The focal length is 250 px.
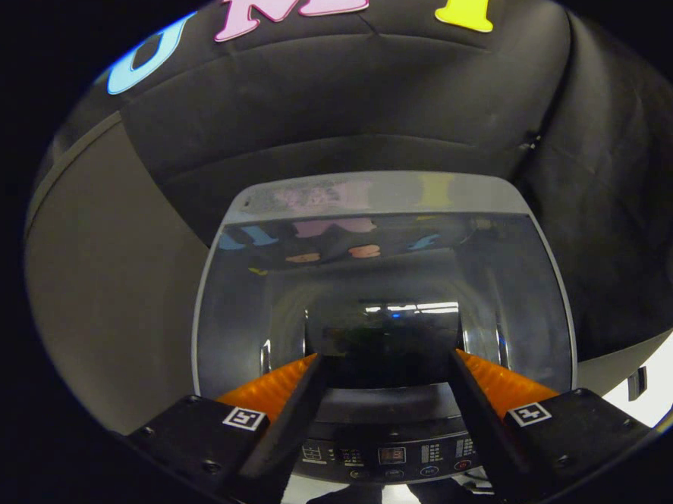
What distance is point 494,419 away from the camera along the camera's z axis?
0.059 m

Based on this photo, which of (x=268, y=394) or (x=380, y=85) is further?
(x=380, y=85)

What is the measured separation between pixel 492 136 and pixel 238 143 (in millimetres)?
712

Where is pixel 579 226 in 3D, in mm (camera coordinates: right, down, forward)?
(692, -99, 460)

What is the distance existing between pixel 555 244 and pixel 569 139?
15.93 inches

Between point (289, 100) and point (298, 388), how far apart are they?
0.632 metres

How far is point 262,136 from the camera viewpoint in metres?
0.565

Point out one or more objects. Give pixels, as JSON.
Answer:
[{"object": "washing machine", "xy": [382, 193]}, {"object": "control panel", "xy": [393, 455]}, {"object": "plain grey panel", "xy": [108, 295]}]

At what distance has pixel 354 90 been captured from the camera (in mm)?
471

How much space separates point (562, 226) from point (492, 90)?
521 mm

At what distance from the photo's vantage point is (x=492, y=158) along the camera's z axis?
610 mm

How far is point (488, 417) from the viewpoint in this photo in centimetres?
6.3

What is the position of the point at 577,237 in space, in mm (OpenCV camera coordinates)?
(702, -60, 478)

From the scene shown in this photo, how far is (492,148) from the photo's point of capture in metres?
0.579

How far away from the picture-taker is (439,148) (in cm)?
60.1

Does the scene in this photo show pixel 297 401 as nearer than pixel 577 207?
Yes

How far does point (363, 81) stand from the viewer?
448 millimetres

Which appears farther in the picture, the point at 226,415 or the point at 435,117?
the point at 435,117
